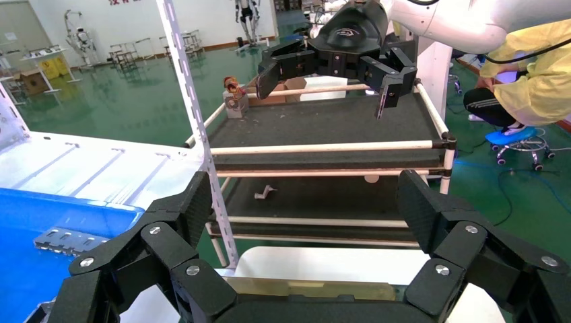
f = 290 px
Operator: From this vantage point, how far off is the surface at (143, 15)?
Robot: Around 5.64 metres
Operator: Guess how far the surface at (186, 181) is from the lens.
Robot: Around 0.61 metres
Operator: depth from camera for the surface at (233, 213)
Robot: Around 1.52 metres
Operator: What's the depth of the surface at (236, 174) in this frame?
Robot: Around 1.25 metres
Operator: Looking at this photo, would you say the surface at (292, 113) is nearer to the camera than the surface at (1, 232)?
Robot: Nope
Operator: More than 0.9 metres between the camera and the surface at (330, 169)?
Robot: Yep
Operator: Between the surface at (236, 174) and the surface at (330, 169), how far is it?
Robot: Around 0.40 metres
